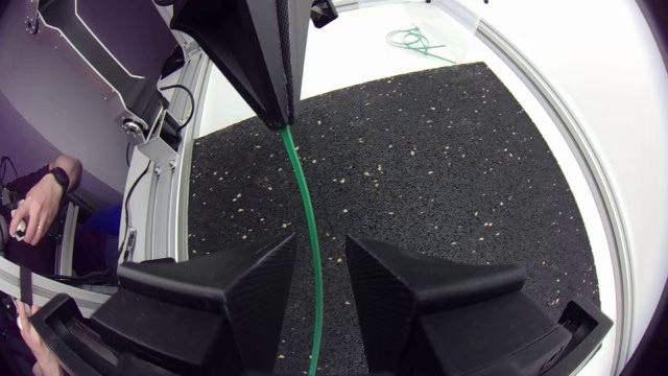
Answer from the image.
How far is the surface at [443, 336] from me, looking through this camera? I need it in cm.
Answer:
approximately 3.1 cm
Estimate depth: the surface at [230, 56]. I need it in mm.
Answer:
approximately 83 mm
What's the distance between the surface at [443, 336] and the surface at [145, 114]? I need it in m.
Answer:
approximately 0.390 m
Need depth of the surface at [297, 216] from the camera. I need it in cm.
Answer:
approximately 29.0 cm
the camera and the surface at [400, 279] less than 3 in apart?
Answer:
yes
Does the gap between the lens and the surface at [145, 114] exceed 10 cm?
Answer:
yes
